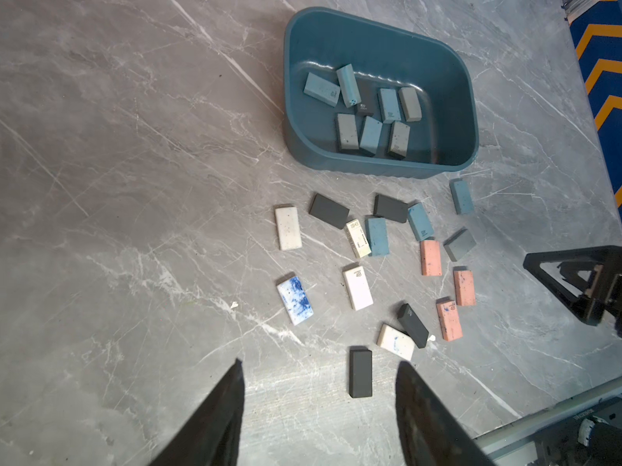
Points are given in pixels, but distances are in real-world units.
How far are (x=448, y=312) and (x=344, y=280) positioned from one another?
5.76 inches

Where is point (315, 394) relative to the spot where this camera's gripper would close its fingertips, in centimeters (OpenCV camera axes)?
(0.1, 11.4, 18.8)

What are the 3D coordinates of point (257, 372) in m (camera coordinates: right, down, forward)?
(-0.054, 0.134, 0.273)

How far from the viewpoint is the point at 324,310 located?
0.300 m

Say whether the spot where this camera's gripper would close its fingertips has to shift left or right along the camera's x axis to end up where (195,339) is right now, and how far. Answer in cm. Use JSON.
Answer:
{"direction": "left", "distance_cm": 11.7}

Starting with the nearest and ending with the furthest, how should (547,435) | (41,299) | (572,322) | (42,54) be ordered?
(41,299) < (42,54) < (547,435) < (572,322)

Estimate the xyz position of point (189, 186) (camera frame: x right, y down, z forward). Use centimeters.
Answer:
(-12.7, -4.6, 28.2)

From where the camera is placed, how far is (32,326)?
9.18 inches

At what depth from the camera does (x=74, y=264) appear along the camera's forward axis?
0.809 feet

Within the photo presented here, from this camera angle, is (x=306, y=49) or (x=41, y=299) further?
(x=306, y=49)

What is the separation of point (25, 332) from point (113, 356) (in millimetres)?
69

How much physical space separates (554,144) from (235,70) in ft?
1.830

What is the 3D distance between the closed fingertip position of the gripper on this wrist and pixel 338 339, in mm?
215

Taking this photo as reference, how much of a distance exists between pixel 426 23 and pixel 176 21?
14.65 inches

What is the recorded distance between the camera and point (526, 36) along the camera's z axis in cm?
48.3

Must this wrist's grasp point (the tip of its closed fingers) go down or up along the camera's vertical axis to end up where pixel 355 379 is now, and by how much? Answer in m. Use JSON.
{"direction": "down", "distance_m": 0.102}

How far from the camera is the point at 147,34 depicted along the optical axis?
0.293 metres

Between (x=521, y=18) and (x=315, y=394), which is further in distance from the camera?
(x=521, y=18)

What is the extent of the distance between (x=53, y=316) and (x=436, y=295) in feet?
1.325

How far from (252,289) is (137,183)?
0.501 ft

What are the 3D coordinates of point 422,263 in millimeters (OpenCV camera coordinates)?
(148, 38, 339)

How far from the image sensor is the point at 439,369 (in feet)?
1.075

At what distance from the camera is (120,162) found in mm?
268

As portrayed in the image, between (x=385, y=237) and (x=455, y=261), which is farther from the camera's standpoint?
(x=455, y=261)

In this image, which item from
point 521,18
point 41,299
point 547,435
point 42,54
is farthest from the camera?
point 521,18

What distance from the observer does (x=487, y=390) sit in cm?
34.2

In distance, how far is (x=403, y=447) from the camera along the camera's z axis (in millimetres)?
87
